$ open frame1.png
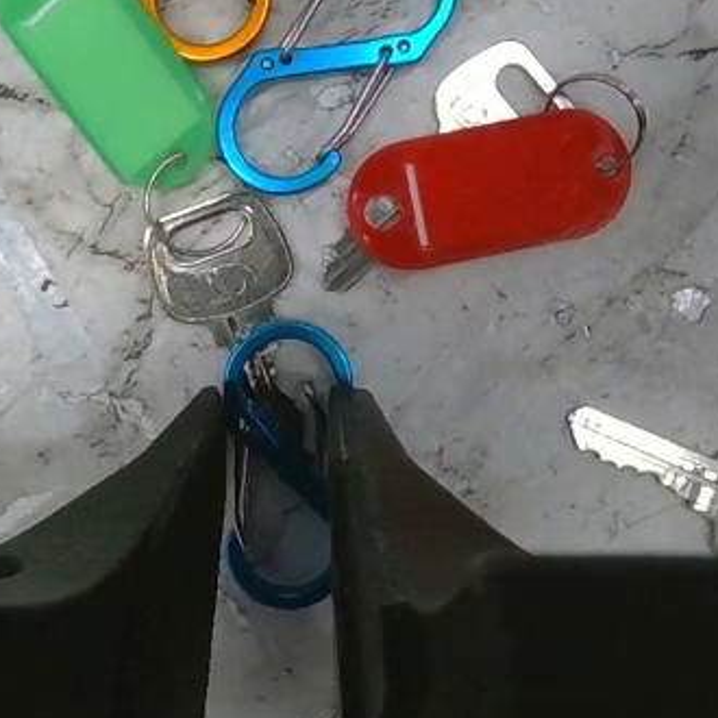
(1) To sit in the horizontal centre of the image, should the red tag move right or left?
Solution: Left.
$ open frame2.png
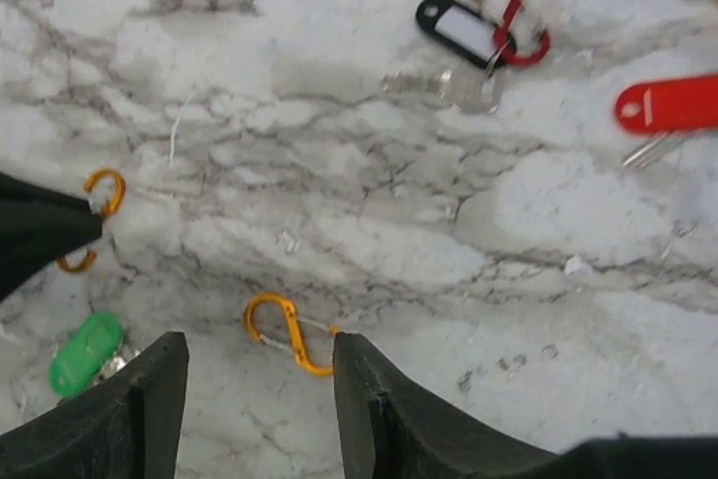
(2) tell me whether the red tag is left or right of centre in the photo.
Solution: Right.
